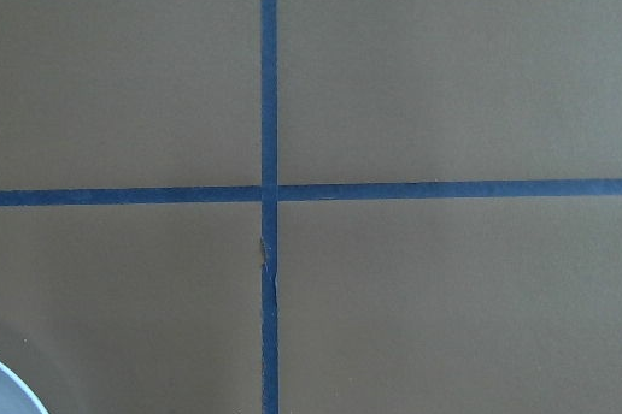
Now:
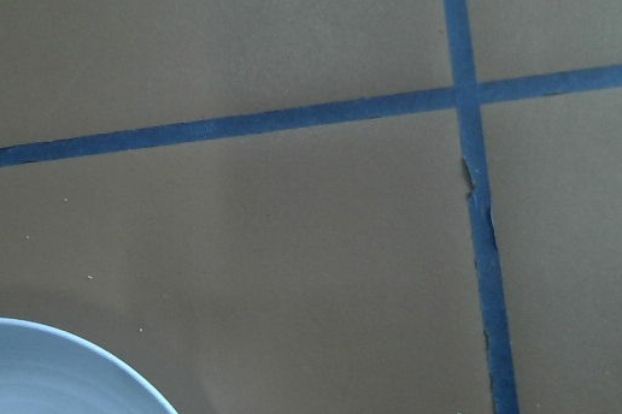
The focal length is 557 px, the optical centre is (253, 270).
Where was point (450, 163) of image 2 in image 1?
[252, 240]
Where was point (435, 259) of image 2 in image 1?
[235, 307]
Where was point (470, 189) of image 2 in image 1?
[264, 261]
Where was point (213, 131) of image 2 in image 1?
[89, 199]
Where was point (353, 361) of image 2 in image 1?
[172, 373]
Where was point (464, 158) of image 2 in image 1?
[262, 238]
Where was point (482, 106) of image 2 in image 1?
[279, 202]
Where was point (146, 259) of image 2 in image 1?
[32, 288]
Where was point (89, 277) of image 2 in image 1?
out of view
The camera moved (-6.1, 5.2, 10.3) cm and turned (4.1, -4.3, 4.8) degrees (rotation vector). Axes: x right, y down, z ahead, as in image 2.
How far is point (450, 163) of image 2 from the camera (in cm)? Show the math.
Match in image 1: (252, 240)
Lens distortion: small
Corrected for the turn = (252, 240) rotated by (-4.1, 4.3, -4.8) degrees = (293, 278)
Disparity in x = 293 − 450 = -157 px
Pixels from centre = 293 − 253 = 40 px
Depth = (focal length × move right − pixels from centre × move ahead) / disparity = (557 × (-6.1) − 40 × 10.3) / (-157) = (-3397.7 − 412) / (-157) = -3809.7 / (-157) = 24.3 cm
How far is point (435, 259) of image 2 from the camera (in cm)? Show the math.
Match in image 1: (235, 307)
Lens distortion: small
Corrected for the turn = (235, 307) rotated by (-4.1, 4.3, -4.8) degrees = (282, 347)
Disparity in x = 282 − 435 = -153 px
Pixels from centre = 282 − 253 = 29 px
Depth = (focal length × move right − pixels from centre × move ahead) / disparity = (557 × (-6.1) − 29 × 10.3) / (-153) = (-3397.7 − 298.7) / (-153) = -3696.4 / (-153) = 24.2 cm
